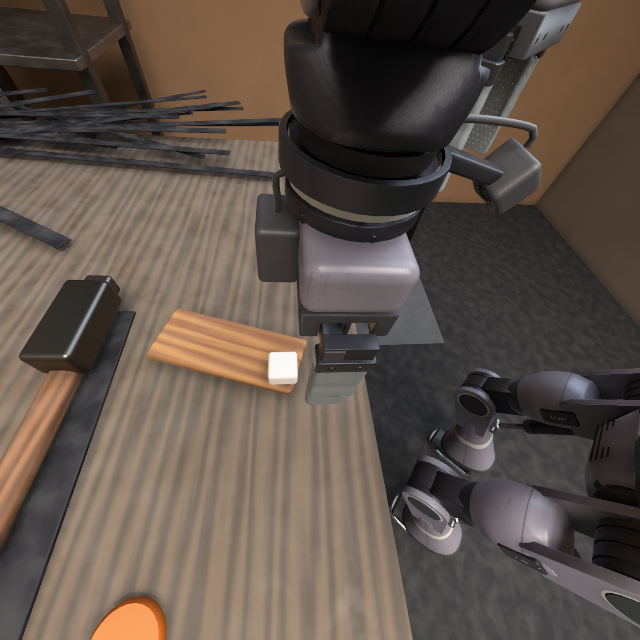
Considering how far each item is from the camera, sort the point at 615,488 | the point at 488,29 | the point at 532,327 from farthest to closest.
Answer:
the point at 532,327 > the point at 615,488 > the point at 488,29

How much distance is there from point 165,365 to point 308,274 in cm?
38.5

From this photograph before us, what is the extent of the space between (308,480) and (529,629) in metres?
1.11

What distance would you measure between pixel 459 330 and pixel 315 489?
4.452 ft

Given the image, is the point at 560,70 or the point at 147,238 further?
the point at 560,70

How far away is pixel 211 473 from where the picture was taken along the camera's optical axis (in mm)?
340

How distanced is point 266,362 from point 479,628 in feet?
3.67

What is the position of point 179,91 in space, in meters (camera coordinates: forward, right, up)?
(1.468, -0.737, 1.199)

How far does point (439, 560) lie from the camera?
926 mm

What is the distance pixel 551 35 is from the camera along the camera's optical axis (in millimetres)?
182

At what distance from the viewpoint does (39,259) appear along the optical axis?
504 millimetres

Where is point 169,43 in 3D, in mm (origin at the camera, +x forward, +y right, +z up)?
(1319, -709, 1303)

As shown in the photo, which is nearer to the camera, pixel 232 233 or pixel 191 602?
pixel 191 602

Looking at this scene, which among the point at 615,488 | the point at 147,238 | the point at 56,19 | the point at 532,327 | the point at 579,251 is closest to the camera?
the point at 615,488

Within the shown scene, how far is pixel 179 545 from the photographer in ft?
0.98

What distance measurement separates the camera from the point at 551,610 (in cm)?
88.0

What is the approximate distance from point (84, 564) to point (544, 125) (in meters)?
2.65

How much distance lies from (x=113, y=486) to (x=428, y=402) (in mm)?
1168

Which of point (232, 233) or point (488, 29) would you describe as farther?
point (232, 233)

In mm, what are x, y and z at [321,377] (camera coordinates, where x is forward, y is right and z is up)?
(157, 1, -32)

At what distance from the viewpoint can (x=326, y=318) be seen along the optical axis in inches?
5.25

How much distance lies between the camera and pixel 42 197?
23.64 inches

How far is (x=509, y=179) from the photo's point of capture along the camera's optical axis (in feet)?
0.45
